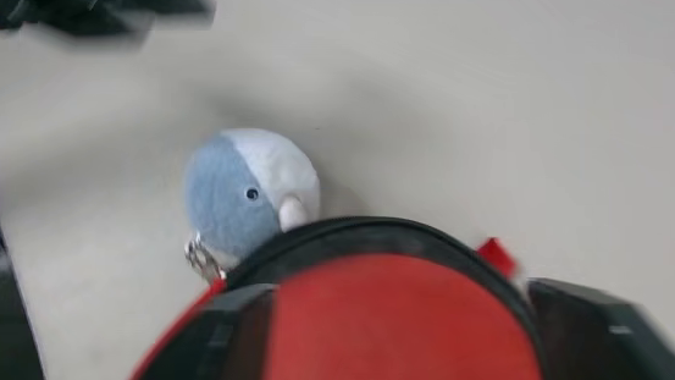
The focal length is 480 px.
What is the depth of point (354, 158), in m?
0.317
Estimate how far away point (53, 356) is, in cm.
25.2
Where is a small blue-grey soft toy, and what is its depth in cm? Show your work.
Location: (250, 183)
Edge pixels: (190, 220), (305, 154)
Size in the image = sqrt((305 - 190)**2 + (220 - 154)**2) = 133 px
Actual size ~ 6.7 cm
Distance from the camera = focal length * actual size / size in the image = 480 * 6.7 / 133 = 24.2 cm
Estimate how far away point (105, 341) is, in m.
0.255
